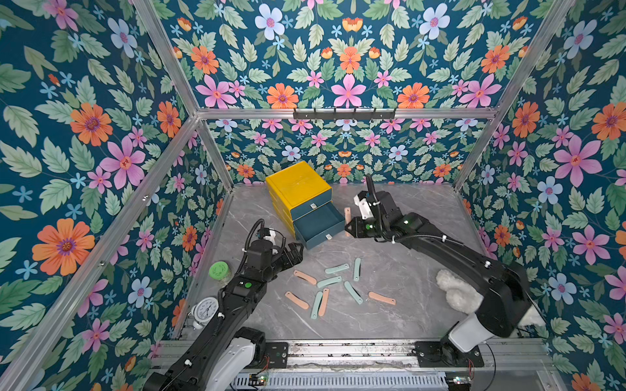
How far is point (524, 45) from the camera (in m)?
0.784
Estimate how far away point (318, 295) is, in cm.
87.1
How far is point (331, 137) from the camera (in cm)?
105.5
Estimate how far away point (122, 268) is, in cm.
65.4
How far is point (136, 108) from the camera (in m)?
0.691
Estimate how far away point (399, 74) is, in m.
0.846
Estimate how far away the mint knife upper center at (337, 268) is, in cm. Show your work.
Real span ≈ 9.6 cm
Endpoints: (325, 271), (349, 265)
Apparent span = √((349 - 325)² + (271 - 265)²) = 25 px
Focal length ≈ 240 px
Distance from the camera = focal length · real span / apparent span = 240 · 9.6 / 25 = 92.2 cm
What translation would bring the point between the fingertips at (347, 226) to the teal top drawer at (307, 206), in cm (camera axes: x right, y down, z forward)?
-14.1, -6.9, 7.0
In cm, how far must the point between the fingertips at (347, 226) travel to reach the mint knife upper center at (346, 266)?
20.7
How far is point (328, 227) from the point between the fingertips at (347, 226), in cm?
9.6
